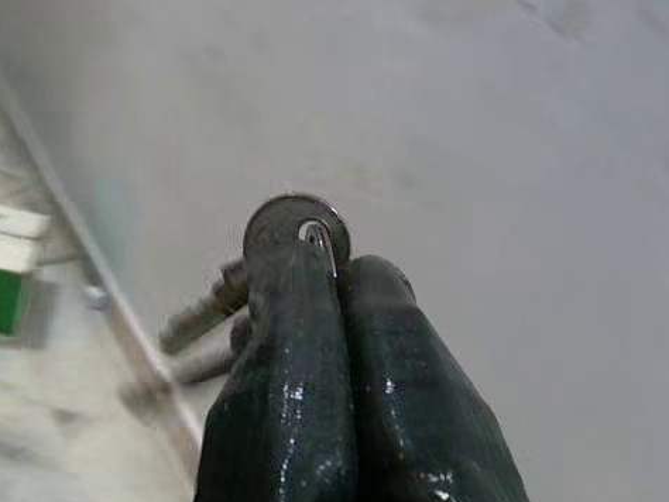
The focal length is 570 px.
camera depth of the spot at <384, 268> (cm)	8.7
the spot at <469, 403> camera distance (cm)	6.3
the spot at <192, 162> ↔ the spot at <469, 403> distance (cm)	86.9
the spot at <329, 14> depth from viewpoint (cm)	63.7
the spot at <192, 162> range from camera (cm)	88.4
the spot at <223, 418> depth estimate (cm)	5.9
